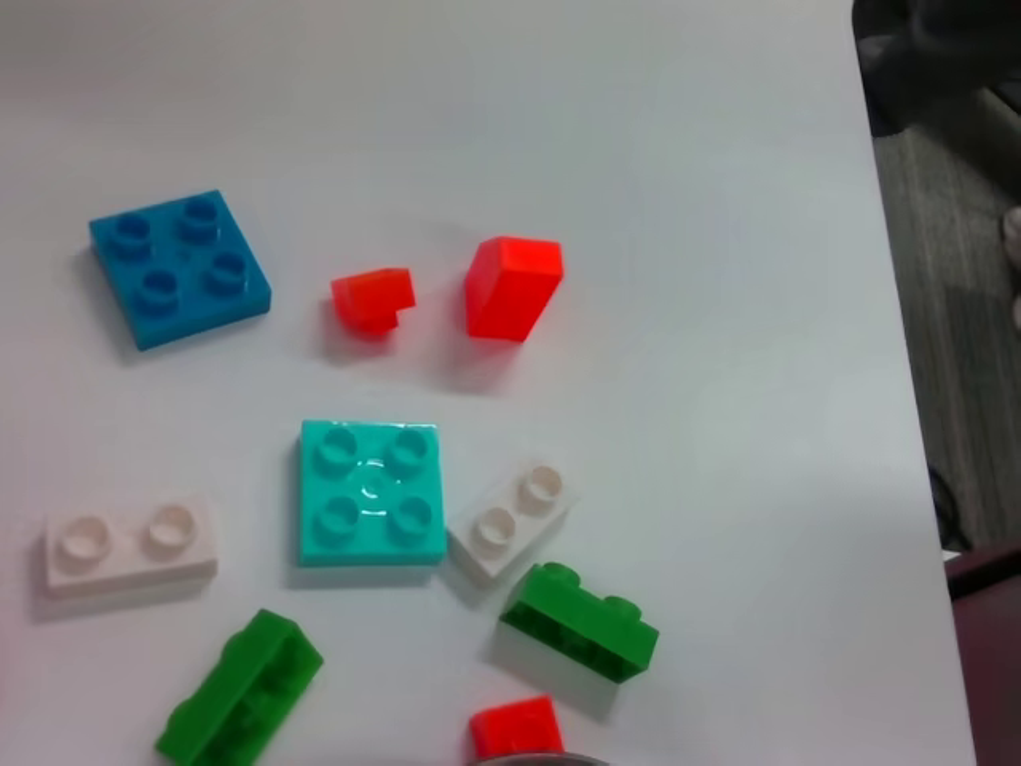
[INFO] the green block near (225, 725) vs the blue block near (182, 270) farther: blue block
